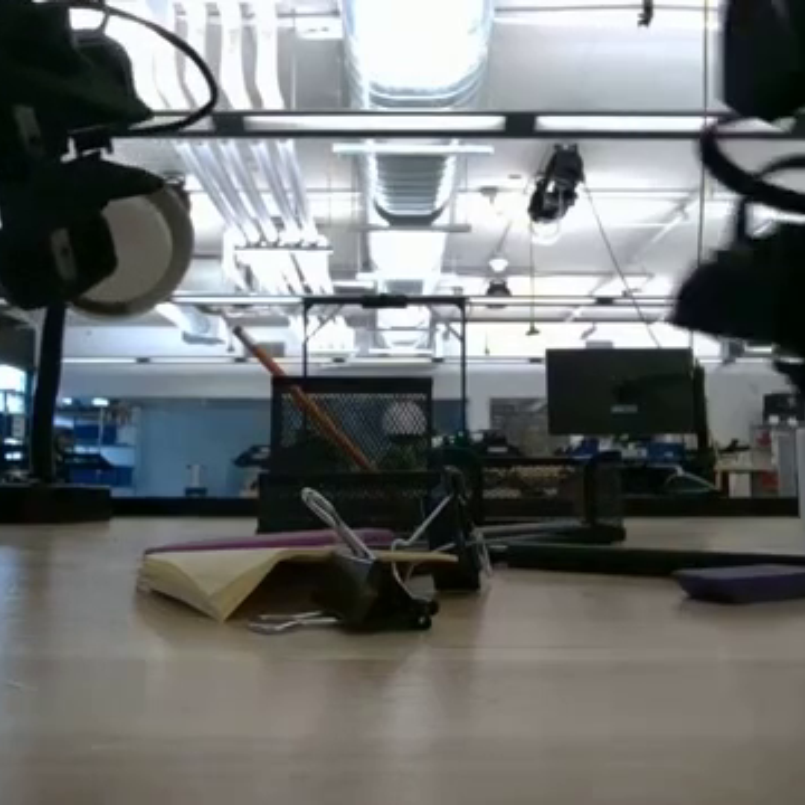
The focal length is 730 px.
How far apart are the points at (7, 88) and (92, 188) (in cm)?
5.0
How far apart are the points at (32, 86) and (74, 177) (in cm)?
4.2
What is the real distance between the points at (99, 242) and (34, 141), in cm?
6.6
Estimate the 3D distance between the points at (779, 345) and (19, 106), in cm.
33.8
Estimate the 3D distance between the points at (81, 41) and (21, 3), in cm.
5.9
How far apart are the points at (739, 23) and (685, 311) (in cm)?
9.6
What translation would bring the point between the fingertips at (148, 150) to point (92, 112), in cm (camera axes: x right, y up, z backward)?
-1.9, 1.2, 1.2
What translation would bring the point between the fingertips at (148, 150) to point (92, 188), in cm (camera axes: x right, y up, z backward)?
-2.8, -1.4, -1.0
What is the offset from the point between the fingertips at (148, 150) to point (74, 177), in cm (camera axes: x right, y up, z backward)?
-3.9, -0.7, -1.5
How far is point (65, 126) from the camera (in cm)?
38.9
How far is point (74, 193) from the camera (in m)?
0.330
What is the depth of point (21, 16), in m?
0.313
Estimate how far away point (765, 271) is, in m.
0.235
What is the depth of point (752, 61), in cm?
23.7
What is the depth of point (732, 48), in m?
0.245
